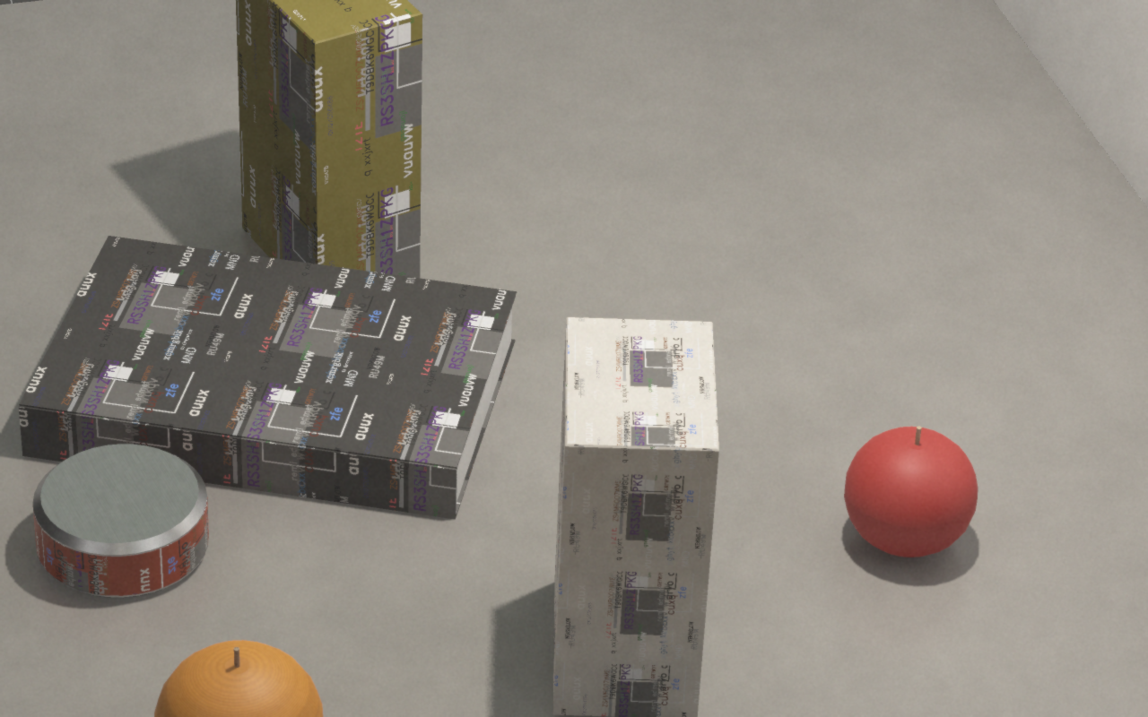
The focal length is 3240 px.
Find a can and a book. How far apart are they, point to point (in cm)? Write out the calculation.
Can: at (121, 521), depth ≈ 157.4 cm
Book: at (276, 374), depth ≈ 167.5 cm
Offset across the image ≈ 9.7 cm
Depth offset = 167.5 - 157.4 = 10.1 cm
Distance = √(offset across the image² + depth offset²) = √(9.7² + 10.1²) = 14.0 cm
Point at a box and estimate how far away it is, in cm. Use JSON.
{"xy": [332, 131], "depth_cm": 171.2}
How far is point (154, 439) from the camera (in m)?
1.644
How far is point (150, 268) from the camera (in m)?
1.746
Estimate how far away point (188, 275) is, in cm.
174.2
